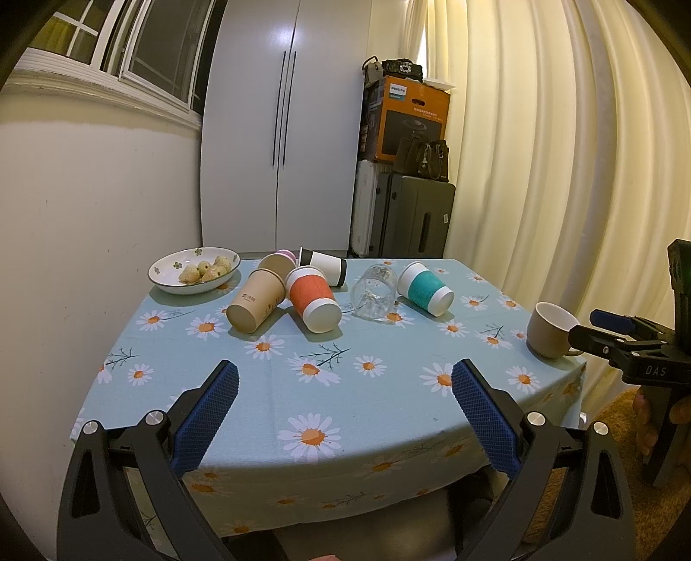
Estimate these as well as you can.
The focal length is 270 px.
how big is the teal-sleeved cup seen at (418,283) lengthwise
~0.11 meters.
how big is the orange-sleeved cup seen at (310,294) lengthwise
~0.11 meters.
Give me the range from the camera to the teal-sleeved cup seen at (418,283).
~0.46 meters.
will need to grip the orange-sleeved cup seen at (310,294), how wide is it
~0.06 meters.
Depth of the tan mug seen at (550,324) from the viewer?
~0.33 meters.
